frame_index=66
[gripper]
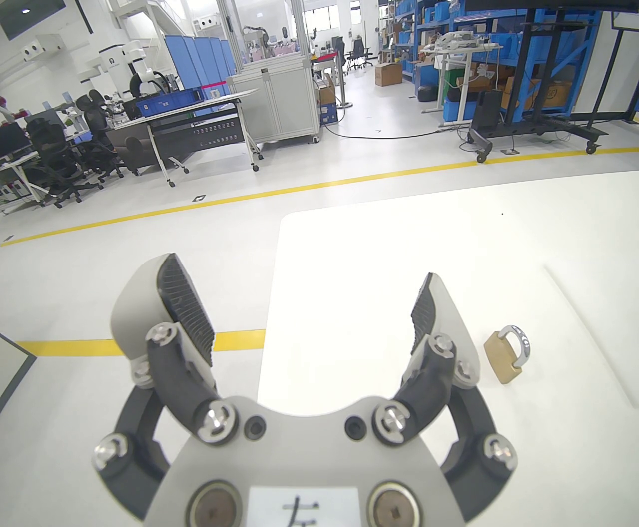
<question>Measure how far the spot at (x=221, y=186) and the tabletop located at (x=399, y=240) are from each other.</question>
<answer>about 253 cm</answer>
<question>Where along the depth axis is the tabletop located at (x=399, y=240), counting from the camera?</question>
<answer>about 41 cm</answer>
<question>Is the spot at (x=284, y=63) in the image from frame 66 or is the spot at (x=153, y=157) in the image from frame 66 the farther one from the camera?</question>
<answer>the spot at (x=153, y=157) in the image from frame 66</answer>
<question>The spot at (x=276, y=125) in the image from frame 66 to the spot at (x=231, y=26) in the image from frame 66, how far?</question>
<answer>about 103 cm</answer>
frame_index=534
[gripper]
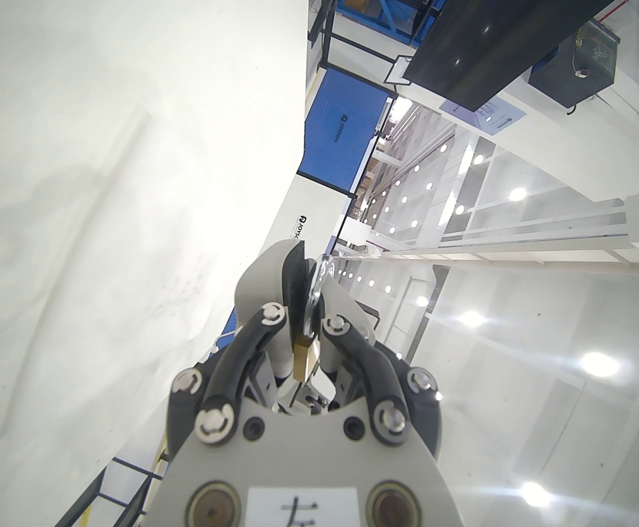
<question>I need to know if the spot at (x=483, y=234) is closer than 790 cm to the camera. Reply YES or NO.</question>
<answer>YES</answer>
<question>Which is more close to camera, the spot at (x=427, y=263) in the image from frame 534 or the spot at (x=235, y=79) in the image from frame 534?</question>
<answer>the spot at (x=235, y=79) in the image from frame 534</answer>
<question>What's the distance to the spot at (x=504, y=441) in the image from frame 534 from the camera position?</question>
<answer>about 480 cm</answer>
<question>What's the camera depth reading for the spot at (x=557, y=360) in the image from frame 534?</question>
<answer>about 442 cm</answer>
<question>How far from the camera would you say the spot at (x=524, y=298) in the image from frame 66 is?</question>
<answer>about 30 cm</answer>
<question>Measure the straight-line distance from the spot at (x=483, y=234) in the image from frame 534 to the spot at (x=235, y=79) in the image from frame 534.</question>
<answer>about 772 cm</answer>
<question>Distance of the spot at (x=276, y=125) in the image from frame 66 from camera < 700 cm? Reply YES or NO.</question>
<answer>YES</answer>
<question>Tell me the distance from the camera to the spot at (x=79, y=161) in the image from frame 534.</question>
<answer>about 10 cm</answer>
